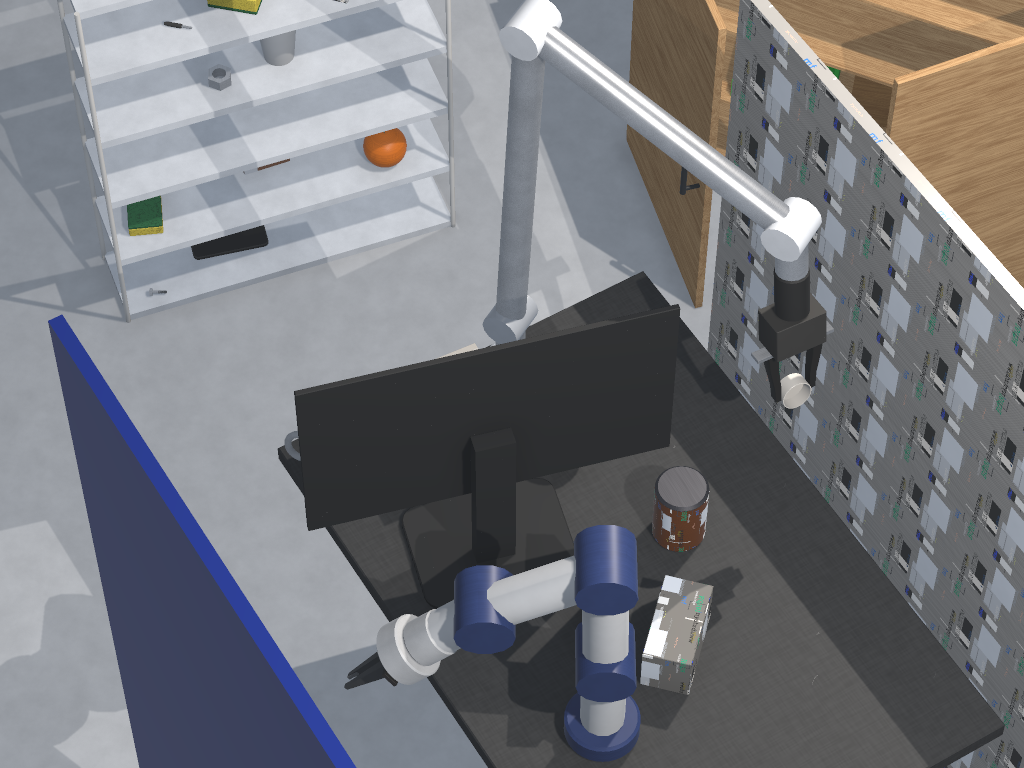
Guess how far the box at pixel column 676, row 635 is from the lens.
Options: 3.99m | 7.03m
3.99m
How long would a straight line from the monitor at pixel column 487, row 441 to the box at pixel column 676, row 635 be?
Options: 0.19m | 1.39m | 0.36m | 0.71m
0.36m
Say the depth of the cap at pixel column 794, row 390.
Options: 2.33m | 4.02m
4.02m
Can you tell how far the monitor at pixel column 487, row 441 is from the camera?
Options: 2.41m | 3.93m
3.93m
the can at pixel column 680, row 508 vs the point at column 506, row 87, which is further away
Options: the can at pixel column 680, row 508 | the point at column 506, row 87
the point at column 506, row 87
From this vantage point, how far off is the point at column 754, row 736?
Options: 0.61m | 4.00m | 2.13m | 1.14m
4.00m
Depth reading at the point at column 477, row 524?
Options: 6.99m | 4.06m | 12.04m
4.06m
